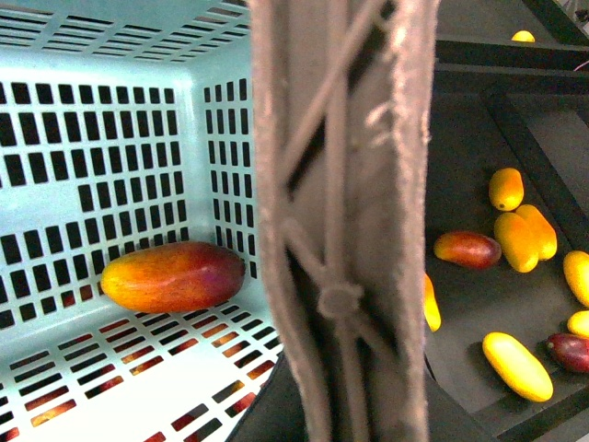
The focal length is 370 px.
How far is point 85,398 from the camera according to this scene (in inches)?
9.08

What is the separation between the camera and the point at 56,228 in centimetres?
27.0

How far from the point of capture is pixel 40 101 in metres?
0.246

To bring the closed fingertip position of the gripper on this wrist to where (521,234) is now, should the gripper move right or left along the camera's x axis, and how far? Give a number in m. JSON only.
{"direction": "right", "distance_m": 0.407}

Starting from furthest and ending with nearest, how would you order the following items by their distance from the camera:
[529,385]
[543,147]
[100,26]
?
[543,147] → [529,385] → [100,26]

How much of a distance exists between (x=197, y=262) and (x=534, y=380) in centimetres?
53.0

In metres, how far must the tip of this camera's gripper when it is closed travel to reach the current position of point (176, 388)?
0.183

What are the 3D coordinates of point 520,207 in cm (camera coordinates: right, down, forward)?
(46.0, -3.8, 74.2)

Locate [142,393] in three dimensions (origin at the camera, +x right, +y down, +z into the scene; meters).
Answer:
(-0.098, 0.107, 0.234)

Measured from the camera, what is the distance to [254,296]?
0.309 metres

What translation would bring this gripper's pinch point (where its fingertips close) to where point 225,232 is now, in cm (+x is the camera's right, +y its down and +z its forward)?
(-7.2, -1.3, 22.8)

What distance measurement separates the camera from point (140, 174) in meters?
0.299

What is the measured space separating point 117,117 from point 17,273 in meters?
0.134

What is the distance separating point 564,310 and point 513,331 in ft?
0.500

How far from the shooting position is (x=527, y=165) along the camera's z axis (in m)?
0.837

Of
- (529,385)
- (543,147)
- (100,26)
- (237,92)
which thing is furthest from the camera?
(543,147)

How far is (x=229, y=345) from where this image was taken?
0.269 meters

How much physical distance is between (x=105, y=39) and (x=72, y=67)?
0.051 m

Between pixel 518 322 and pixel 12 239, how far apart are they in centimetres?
71.8

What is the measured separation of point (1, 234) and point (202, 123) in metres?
0.166

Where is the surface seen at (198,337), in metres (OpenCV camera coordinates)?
(-0.072, 0.084, 0.275)

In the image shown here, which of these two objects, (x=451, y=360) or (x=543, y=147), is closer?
(x=451, y=360)

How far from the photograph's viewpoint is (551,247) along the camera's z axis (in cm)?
69.4

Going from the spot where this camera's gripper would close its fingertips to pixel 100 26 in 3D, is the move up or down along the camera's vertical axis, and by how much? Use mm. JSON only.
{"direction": "up", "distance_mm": 126}

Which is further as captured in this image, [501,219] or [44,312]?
[501,219]

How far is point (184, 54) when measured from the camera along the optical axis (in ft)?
0.888

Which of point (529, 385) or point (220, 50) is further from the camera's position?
point (529, 385)
